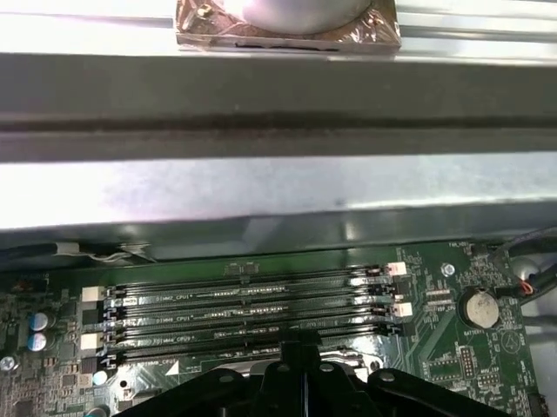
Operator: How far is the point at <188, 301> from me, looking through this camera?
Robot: 17.6 centimetres
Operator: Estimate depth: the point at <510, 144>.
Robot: 4.4 centimetres
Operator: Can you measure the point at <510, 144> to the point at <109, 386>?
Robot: 18.8 centimetres
